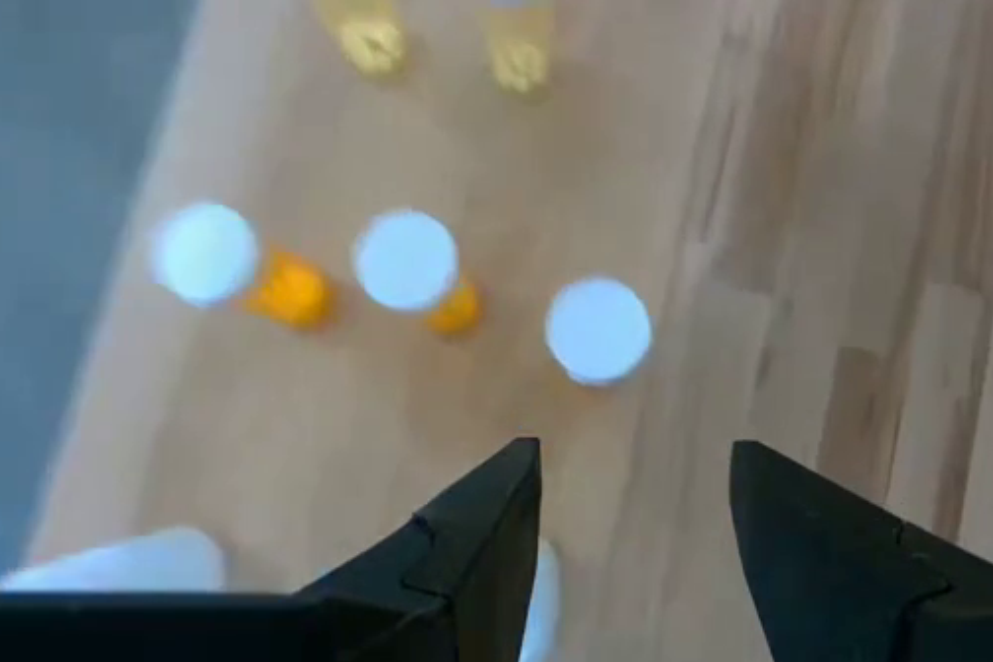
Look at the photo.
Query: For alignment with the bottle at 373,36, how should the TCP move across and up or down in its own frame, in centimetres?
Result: Move the gripper 8.8 centimetres to the left and 8.7 centimetres up.
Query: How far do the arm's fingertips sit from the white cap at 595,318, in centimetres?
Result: Around 6.4 centimetres, I'd say.
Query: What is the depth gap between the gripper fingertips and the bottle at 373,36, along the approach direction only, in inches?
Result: Roughly 6.2 inches.
